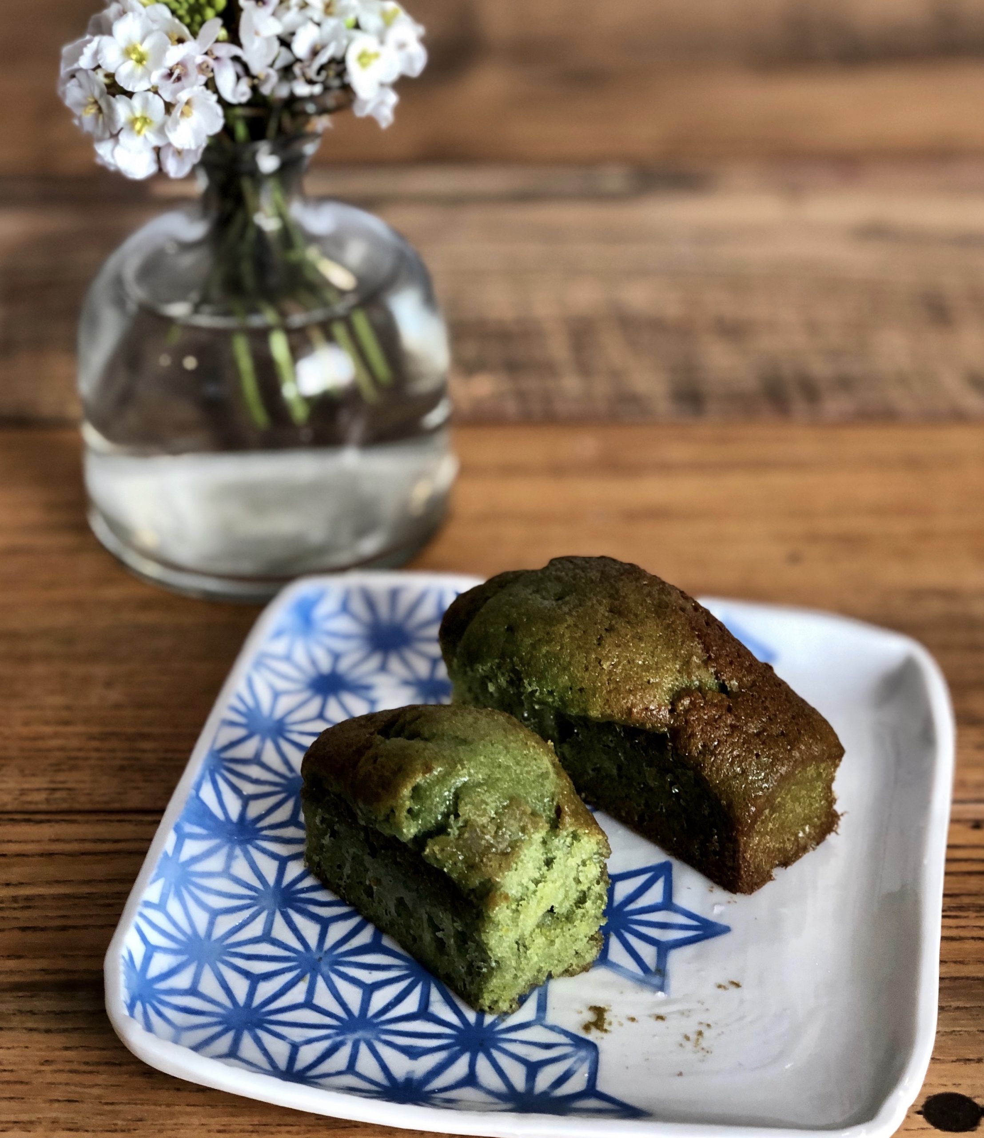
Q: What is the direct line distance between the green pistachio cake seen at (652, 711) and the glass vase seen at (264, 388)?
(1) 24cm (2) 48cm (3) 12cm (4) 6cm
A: 3
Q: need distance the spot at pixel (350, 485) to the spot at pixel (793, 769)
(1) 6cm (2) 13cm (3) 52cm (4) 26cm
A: 2
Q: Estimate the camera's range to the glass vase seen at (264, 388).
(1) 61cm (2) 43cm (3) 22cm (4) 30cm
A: 2
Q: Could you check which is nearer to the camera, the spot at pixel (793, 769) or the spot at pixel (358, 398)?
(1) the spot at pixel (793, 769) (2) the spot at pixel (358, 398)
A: 1
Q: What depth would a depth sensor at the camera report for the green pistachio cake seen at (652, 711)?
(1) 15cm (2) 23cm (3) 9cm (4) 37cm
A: 4
